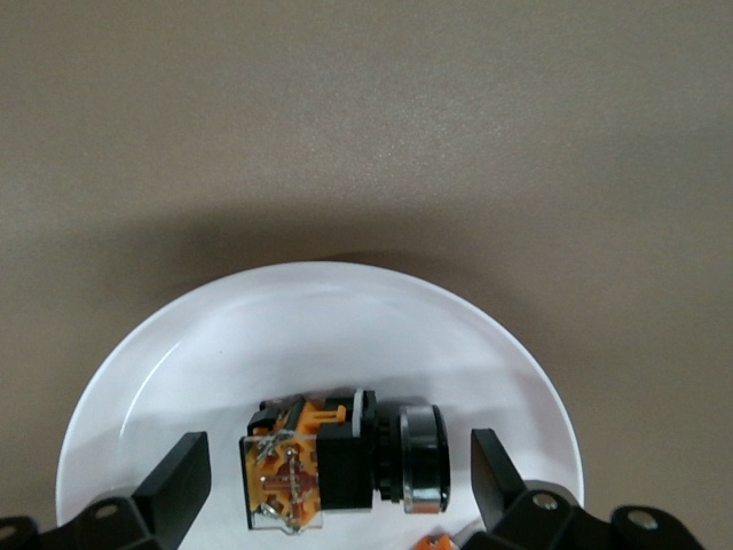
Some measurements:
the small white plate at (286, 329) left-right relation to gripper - left
